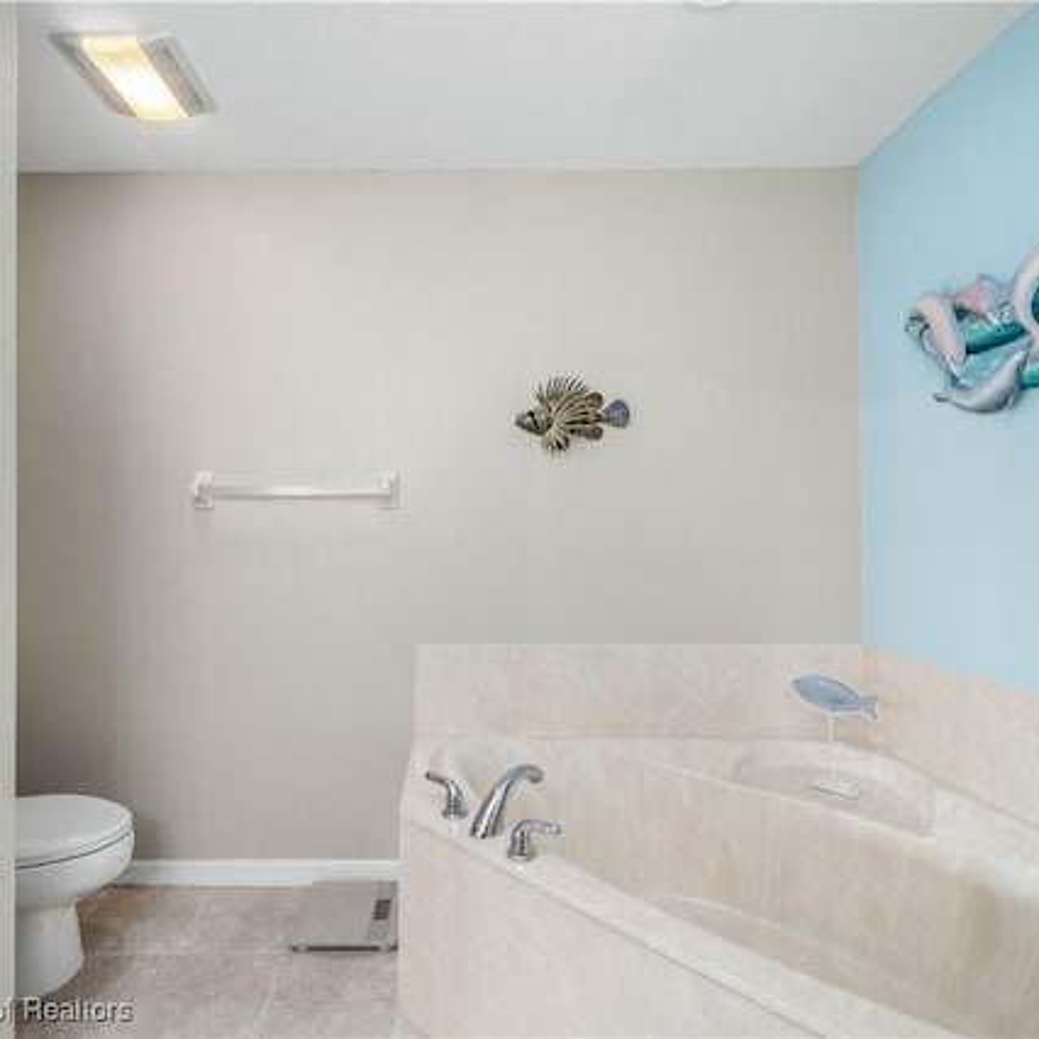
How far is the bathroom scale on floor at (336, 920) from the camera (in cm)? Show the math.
Opposite edges: (294, 919), (396, 919)
Real span ≈ 30.3 cm
Span in the image = 396 - 294 = 102 px
Focal length ≈ 790 px
Depth = focal length · real span / span in the image = 790 · 30.3 / 102 = 234.7 cm
